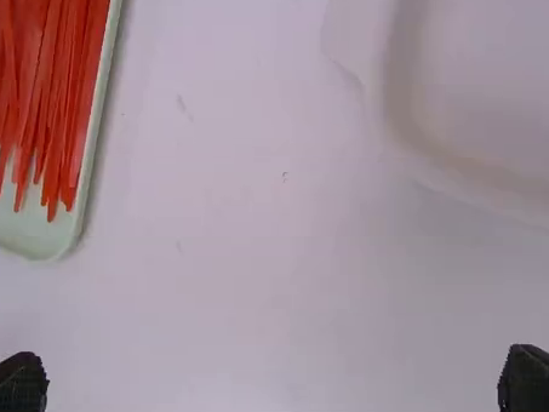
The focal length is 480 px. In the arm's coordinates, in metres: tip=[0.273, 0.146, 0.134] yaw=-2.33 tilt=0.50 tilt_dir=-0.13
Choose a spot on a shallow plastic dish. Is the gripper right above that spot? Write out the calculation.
Shallow plastic dish: pixel (495, 27)
Where the gripper would land: (372, 249)
Error right in the image ≈ 0.060 m
Error up in the image ≈ 0.112 m
Image right, in the arm's axes = (cos(yaw), sin(yaw)) = (cos(-2.33), sin(-2.33)) = (-0.688, -0.725)
Image up, in the arm's axes = (-sin(yaw), cos(yaw)) = (0.725, -0.688)
Move = error right × image right + error up × image up = 0.060 × (-0.688, -0.725) + 0.112 × (0.725, -0.688) = (0.040, -0.121) m
Goal = tip + move = (0.273, 0.146) + (0.040, -0.121) = (0.313, 0.025) m
Distance to move = √(0.040² + (-0.121)²) = 0.127 m
Lined up (within 0.02 m)? 0.127 ≥ 0.02, so no
